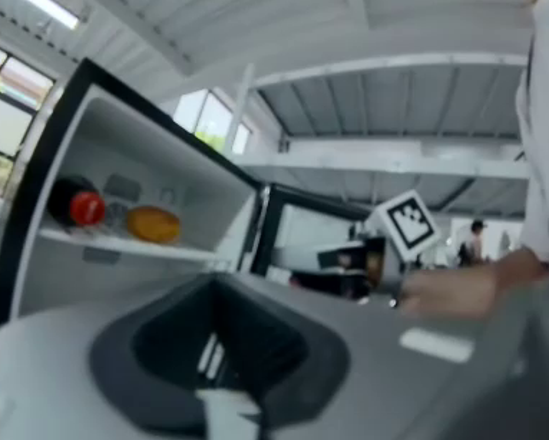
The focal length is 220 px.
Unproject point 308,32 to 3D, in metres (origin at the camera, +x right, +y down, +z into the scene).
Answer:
(0.397, -1.525, 1.433)

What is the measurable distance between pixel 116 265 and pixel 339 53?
6.715ft

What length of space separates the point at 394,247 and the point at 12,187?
370.6cm

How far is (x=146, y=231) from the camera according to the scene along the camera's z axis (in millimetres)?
303

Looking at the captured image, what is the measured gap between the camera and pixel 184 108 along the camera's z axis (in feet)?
12.595

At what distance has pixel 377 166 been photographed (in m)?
0.675

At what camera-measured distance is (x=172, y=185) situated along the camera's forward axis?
49.4 cm

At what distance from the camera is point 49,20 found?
785 millimetres

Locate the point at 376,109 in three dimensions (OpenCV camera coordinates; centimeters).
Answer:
(55.8, -53.5, 103.6)

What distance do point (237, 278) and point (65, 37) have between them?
147.11 inches

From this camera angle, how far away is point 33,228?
0.121m

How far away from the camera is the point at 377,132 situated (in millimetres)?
1245

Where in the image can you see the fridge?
(88, 274)

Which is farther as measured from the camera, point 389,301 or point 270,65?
point 270,65

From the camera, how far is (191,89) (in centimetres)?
222.9

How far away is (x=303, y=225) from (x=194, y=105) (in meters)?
4.674

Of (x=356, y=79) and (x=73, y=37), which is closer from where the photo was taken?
(x=356, y=79)

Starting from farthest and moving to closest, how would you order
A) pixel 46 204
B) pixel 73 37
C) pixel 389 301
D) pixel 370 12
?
pixel 73 37
pixel 370 12
pixel 389 301
pixel 46 204
